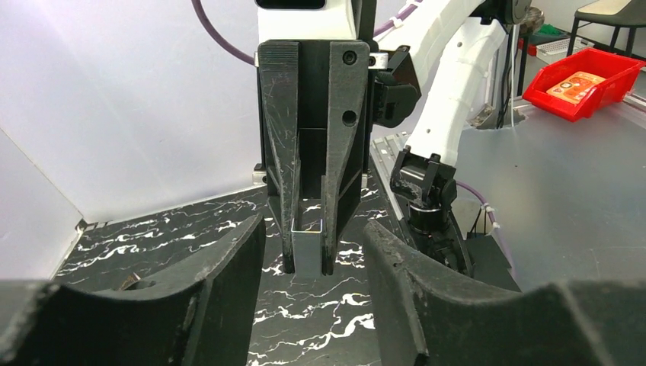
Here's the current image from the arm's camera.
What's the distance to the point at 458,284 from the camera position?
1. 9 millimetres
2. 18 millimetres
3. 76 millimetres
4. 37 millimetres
3
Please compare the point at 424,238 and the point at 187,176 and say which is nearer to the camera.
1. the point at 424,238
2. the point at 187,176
1
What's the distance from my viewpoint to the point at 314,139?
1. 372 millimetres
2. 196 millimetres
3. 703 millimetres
2
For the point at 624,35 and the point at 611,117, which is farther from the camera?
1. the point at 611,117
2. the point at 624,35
2
